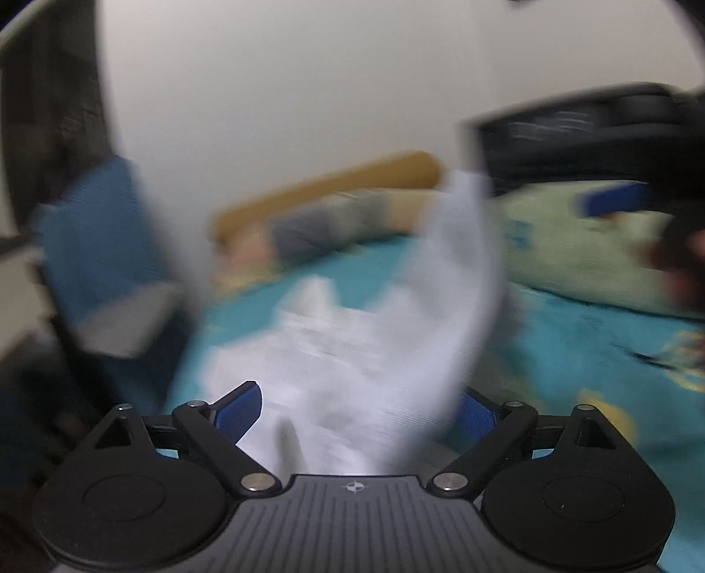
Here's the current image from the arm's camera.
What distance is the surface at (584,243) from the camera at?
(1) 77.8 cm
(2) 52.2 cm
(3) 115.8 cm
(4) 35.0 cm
(4) 35.0 cm
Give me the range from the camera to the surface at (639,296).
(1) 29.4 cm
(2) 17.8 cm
(1) 29.4 cm
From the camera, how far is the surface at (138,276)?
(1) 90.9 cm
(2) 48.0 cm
(1) 90.9 cm
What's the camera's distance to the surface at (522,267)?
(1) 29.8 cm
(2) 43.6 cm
(2) 43.6 cm
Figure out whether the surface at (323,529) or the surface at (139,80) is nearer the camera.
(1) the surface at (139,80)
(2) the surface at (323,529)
(2) the surface at (323,529)
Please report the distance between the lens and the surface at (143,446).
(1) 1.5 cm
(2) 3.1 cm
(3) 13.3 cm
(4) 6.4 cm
(4) 6.4 cm
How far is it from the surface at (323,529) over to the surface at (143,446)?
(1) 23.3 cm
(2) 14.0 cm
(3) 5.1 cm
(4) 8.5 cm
(3) 5.1 cm
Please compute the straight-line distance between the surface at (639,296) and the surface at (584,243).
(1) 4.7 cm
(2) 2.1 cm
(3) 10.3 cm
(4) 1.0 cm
(3) 10.3 cm
